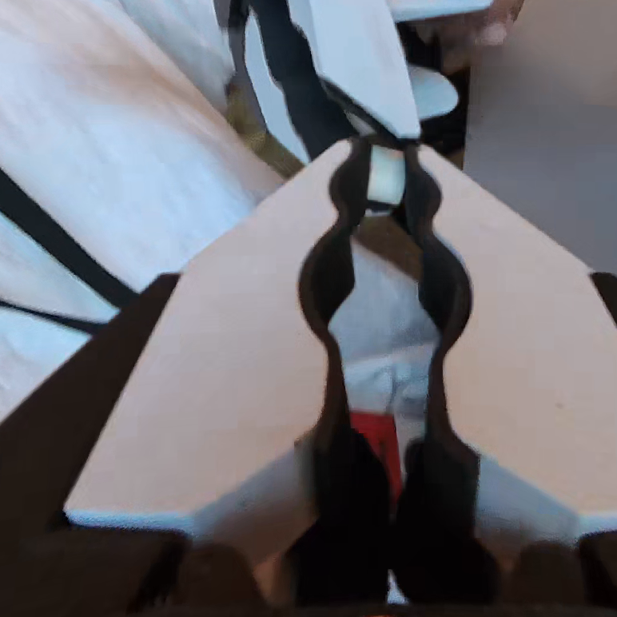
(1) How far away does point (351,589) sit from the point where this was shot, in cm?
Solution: 21.1 centimeters from the camera.
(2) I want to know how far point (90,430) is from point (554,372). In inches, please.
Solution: Roughly 2.1 inches.
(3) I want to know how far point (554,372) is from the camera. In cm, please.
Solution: Roughly 7.7 centimeters from the viewpoint.
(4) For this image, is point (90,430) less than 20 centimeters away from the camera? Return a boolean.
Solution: True
